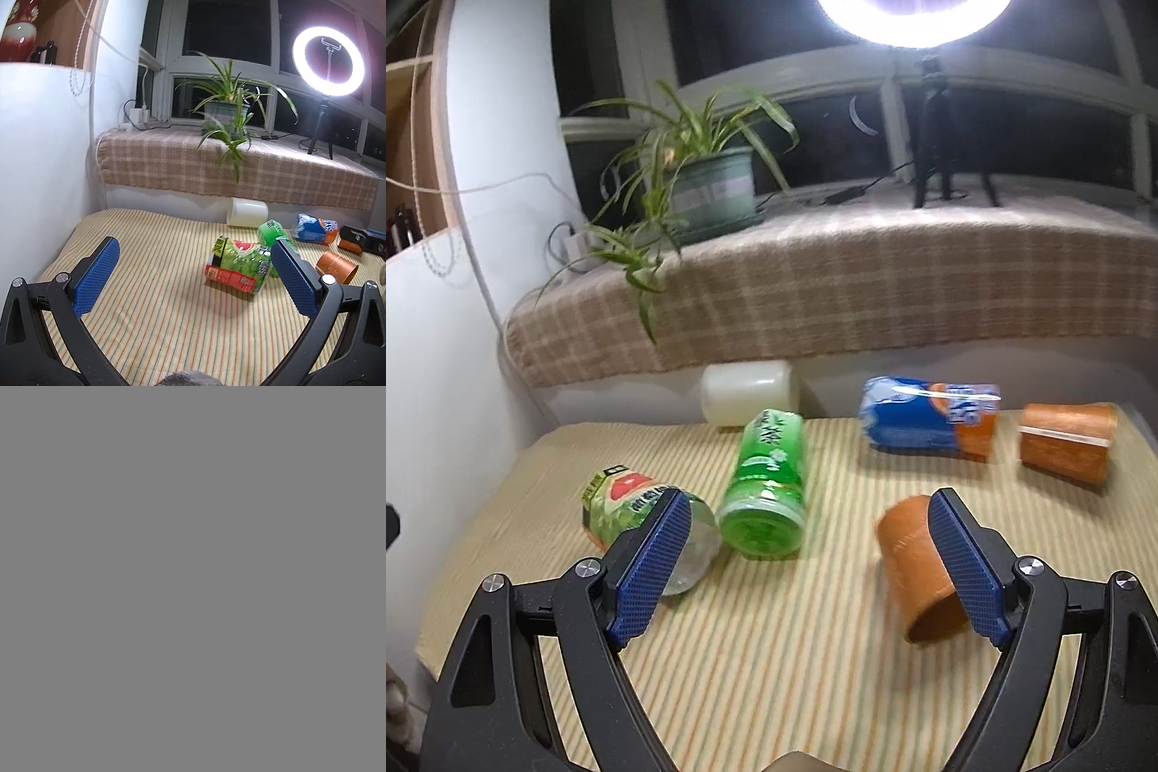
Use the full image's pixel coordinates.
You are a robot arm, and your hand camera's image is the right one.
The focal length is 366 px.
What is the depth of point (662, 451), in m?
0.41
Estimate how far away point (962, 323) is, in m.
0.35
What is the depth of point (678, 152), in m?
0.37
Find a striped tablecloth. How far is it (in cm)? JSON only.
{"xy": [805, 653], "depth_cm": 19.8}
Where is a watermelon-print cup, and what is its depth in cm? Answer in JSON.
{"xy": [620, 505], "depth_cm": 22.7}
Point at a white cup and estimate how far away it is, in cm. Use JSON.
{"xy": [749, 390], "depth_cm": 37.7}
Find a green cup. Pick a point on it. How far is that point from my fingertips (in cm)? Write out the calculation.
Where the fingertips would meet: at (811, 495), depth ≈ 12.9 cm
Green cup: at (766, 477), depth ≈ 25.9 cm
Ahead = object depth - fingertip depth = 25.9 - 12.9 = 13.0 cm
Right of the fingertips ≈ -3.2 cm
Down from the fingertips ≈ 2.4 cm
Total distance = √(ahead² + right² + down²) = √(13.0² + (-3.2)² + 2.4²) = 13.6 cm
